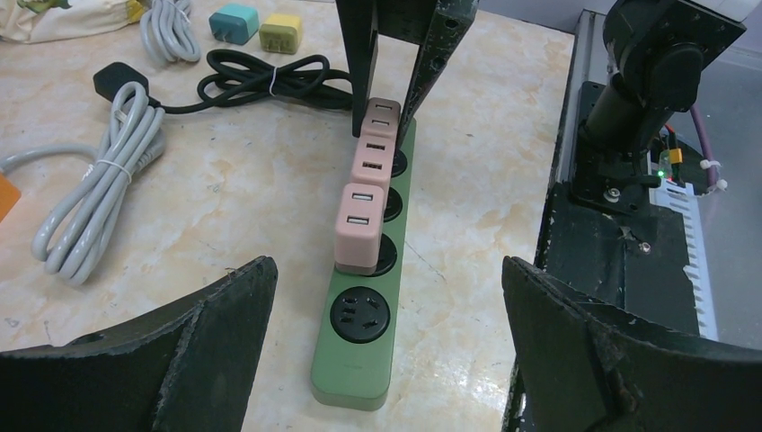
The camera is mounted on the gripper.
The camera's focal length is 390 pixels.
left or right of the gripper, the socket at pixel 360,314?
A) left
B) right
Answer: A) left
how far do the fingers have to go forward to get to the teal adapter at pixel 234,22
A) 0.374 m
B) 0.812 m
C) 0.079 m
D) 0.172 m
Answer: A) 0.374 m
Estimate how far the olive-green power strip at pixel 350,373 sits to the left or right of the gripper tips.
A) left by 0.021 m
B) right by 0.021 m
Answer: A) left by 0.021 m
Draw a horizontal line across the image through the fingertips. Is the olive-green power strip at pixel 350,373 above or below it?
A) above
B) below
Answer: B) below
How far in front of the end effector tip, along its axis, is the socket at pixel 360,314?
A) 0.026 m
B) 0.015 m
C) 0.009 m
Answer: A) 0.026 m
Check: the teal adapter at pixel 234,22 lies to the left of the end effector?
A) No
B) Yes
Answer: B) Yes
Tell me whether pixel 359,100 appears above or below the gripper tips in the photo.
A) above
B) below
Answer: A) above
